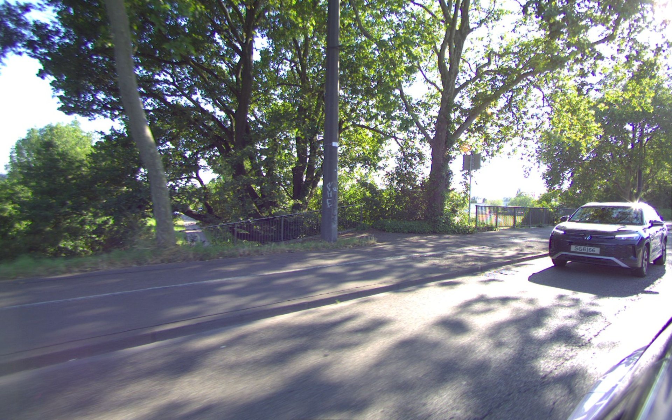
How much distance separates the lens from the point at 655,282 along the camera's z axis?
6.91m

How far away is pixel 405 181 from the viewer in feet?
60.8

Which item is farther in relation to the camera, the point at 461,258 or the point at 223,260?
the point at 461,258

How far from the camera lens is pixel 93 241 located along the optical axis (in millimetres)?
11912

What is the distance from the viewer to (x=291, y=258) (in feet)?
25.0

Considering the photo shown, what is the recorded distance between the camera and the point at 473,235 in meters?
13.7

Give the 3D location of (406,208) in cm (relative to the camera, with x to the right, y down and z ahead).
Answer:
(363, 12, 1669)

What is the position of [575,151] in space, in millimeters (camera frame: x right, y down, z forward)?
(25623, -5539, 36420)

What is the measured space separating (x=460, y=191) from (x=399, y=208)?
3901mm

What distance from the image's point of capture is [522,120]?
18.8 meters

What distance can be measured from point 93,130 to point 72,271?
1494 inches

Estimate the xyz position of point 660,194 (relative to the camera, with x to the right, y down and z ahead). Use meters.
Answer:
(49.03, -1.69, 51.68)

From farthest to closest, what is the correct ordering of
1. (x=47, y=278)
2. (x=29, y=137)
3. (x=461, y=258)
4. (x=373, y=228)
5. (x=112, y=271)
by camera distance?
1. (x=29, y=137)
2. (x=373, y=228)
3. (x=461, y=258)
4. (x=112, y=271)
5. (x=47, y=278)

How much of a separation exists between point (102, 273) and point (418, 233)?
11.0 meters

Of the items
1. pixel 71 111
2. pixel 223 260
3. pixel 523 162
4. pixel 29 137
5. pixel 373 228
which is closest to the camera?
pixel 223 260

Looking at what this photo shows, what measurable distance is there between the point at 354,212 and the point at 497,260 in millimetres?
11102

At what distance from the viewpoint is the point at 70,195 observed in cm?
1402

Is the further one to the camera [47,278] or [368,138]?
[368,138]

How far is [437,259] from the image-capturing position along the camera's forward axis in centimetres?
840

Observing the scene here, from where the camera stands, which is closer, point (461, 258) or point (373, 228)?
point (461, 258)

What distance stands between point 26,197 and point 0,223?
16.8 meters

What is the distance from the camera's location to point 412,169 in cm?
2086

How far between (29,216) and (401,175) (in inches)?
618
